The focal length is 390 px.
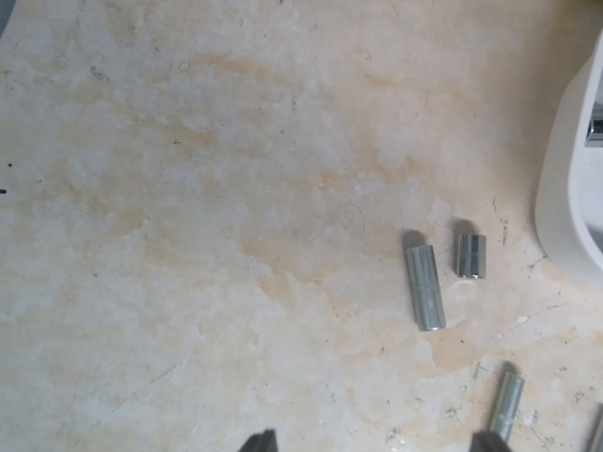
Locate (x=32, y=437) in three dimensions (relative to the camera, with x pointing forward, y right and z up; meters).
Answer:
(0.257, -0.146, -0.112)

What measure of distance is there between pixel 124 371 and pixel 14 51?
0.207 meters

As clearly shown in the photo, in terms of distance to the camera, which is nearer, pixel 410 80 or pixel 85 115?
pixel 410 80

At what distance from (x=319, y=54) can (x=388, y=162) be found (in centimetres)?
8.5

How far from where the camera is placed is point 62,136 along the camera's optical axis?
28.6 cm

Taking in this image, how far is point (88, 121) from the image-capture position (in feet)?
0.936

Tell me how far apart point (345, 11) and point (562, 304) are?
0.237 meters

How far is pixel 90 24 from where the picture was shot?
11.70 inches

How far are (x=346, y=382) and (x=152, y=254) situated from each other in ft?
0.456

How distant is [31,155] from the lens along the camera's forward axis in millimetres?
286

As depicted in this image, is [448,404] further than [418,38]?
No

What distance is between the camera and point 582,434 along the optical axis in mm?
212

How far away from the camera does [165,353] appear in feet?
0.832

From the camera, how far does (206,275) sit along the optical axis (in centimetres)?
25.8

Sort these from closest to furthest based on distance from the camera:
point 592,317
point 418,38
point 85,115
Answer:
1. point 592,317
2. point 418,38
3. point 85,115

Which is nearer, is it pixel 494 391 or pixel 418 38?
pixel 494 391

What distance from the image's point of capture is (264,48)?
27.9cm

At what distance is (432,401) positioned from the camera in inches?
8.96

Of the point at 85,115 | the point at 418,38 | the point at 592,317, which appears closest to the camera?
the point at 592,317

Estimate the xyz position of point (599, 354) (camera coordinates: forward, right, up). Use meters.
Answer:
(0.217, 0.189, -0.077)

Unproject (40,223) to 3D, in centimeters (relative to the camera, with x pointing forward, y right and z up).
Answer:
(27.8, -15.3, 0.2)

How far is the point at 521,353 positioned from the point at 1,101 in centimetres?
36.2

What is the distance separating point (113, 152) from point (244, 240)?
0.098 m
